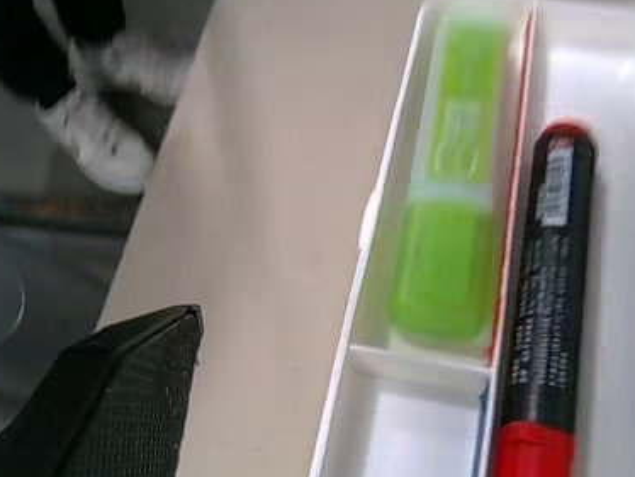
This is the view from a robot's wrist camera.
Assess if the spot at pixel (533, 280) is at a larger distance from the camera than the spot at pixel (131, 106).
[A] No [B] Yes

[A]

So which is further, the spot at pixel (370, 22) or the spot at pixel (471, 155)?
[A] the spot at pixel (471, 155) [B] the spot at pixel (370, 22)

[B]

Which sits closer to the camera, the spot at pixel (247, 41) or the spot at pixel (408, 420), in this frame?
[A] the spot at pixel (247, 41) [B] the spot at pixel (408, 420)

[B]

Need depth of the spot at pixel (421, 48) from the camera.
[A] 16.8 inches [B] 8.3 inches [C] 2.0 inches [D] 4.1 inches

[B]

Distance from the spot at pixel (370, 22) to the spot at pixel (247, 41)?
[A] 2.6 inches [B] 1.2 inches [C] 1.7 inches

[C]

